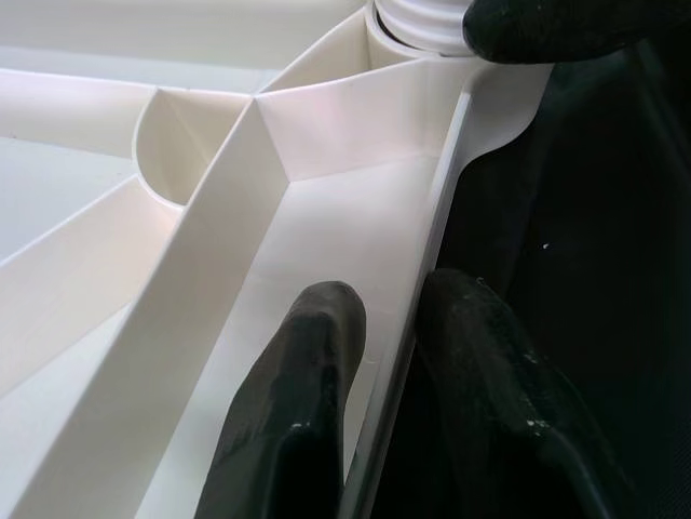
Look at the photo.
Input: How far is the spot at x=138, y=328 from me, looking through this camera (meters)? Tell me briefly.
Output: From the viewpoint of this photo, the spot at x=138, y=328 is 0.107 meters away.
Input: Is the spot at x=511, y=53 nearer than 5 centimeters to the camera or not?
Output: Nope
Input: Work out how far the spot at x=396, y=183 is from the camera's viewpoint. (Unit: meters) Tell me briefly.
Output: From the viewpoint of this photo, the spot at x=396, y=183 is 0.155 meters away.
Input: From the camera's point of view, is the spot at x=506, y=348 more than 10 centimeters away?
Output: Nope
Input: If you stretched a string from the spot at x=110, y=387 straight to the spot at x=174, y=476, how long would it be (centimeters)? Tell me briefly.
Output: The distance of the spot at x=110, y=387 from the spot at x=174, y=476 is about 3.2 centimeters.
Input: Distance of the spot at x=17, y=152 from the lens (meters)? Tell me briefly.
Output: From where the picture was taken, the spot at x=17, y=152 is about 0.202 meters away.
